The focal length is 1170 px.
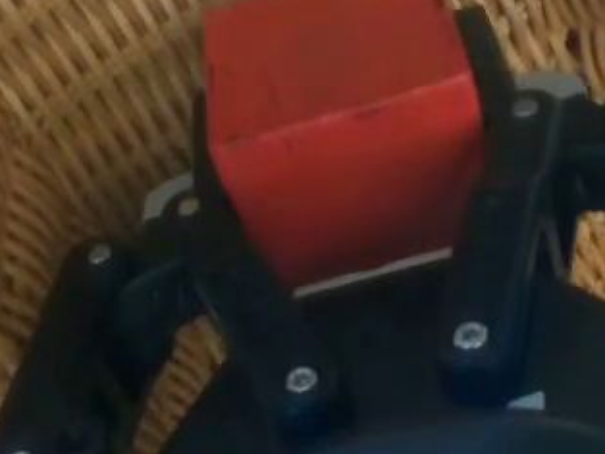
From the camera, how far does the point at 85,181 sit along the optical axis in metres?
0.30

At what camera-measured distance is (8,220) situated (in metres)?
0.27

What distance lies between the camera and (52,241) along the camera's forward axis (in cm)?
28.5

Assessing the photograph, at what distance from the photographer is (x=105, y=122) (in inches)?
11.45

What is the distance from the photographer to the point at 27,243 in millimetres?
274

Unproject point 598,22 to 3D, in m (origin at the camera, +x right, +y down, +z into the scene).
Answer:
(0.074, -0.051, 0.305)

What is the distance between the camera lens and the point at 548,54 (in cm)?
31.8

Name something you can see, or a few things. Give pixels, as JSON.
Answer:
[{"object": "red cube", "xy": [343, 104]}]

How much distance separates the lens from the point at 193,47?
0.28 meters

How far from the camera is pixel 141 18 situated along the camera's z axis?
0.907 feet
